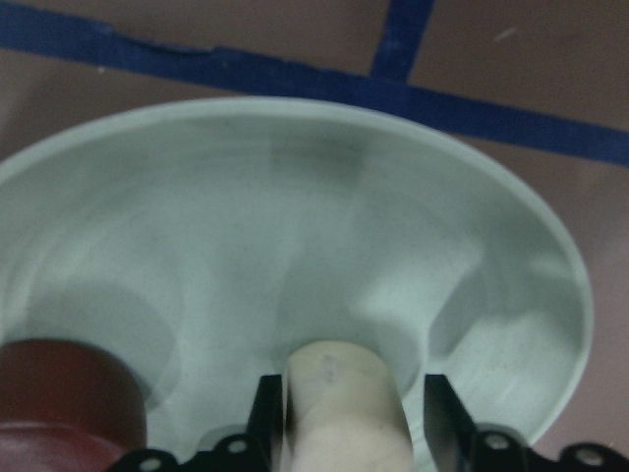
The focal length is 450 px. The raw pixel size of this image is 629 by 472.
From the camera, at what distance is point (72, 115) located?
0.108m

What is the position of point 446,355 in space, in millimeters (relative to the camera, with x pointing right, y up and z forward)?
(47, -44, 167)

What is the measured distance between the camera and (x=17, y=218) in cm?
10.5

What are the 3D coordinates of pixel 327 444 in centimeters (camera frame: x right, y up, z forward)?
(0.2, -5.9, 12.7)

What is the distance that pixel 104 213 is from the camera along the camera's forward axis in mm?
117

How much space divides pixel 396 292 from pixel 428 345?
0.030 meters

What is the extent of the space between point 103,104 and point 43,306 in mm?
66

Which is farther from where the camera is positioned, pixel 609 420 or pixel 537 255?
pixel 609 420

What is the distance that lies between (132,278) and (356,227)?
67 millimetres

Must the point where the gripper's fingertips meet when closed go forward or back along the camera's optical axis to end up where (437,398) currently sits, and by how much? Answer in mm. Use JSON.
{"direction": "back", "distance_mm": 21}

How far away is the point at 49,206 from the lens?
0.107m

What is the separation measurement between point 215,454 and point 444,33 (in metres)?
0.113

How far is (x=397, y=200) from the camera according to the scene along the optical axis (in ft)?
0.405

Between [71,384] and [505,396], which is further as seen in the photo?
[505,396]

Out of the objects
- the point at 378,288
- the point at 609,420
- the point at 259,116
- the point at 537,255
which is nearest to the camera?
the point at 259,116

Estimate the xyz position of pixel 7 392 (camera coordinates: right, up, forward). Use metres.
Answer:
(-0.084, -0.043, 0.122)

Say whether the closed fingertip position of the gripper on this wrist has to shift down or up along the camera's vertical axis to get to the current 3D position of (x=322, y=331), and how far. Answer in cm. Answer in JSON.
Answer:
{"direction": "up", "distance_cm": 2.6}

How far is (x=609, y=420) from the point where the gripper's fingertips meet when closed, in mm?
138

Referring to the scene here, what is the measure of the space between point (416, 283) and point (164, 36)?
99mm

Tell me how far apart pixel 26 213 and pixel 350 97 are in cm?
8.1

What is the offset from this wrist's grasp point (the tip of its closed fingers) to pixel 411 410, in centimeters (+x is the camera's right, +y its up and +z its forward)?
(2.6, -1.2, 2.3)

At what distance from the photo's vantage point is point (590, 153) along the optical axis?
0.128 meters

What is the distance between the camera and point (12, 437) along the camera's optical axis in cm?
11.6

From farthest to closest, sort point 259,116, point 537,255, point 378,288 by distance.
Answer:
1. point 378,288
2. point 537,255
3. point 259,116

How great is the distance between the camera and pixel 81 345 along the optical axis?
0.143 metres

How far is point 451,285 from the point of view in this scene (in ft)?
0.479

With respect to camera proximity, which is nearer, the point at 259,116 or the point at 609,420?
the point at 259,116
